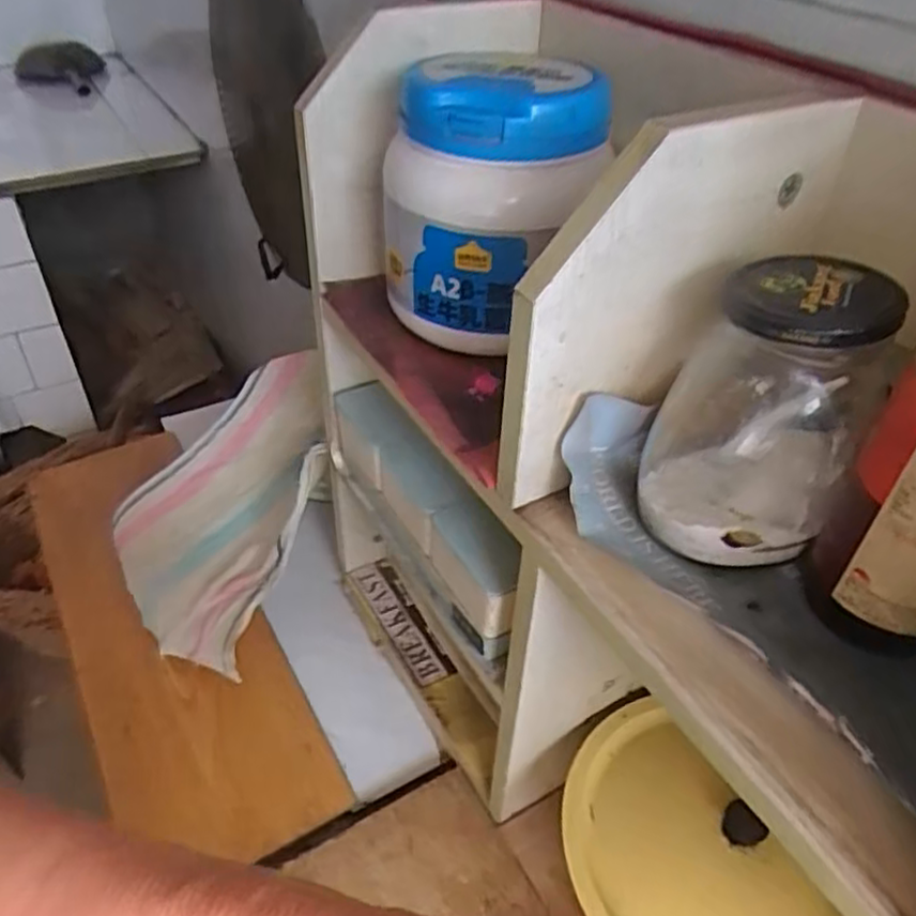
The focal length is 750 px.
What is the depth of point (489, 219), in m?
0.431
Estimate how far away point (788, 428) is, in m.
0.307
